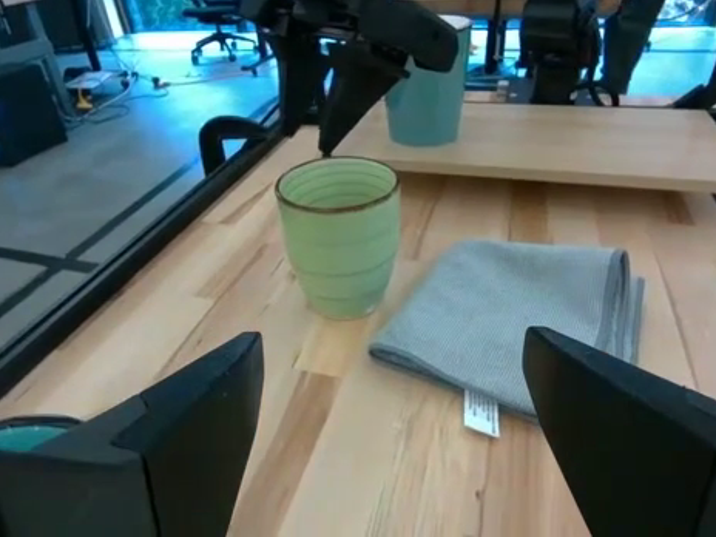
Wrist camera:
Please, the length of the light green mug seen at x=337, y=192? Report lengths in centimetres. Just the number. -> 12.3
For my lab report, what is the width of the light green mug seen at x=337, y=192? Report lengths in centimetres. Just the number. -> 8.1
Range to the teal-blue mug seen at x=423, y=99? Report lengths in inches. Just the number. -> 20.0
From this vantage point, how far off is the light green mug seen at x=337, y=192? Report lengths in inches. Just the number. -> 15.2
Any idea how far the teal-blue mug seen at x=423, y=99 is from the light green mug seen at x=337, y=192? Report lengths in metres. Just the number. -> 0.185
